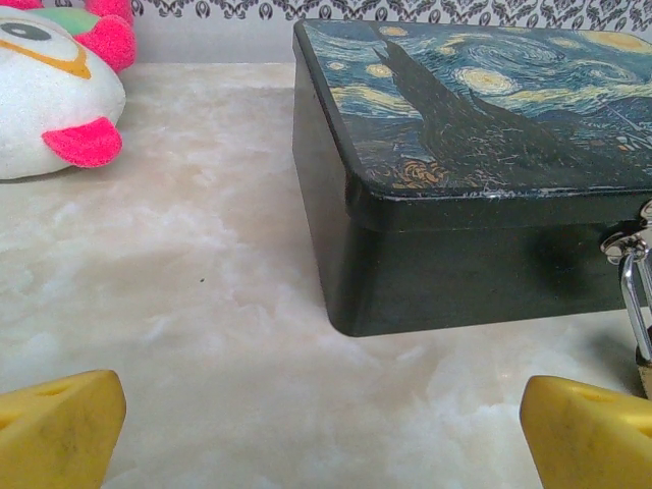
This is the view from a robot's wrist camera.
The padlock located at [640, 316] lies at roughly 167 mm from the camera.
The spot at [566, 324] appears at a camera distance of 204 mm.
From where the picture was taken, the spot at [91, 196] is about 243 mm away.
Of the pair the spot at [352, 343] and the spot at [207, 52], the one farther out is the spot at [207, 52].
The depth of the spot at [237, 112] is 329 mm.
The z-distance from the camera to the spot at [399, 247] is 150 mm.
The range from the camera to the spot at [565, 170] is 148 mm.
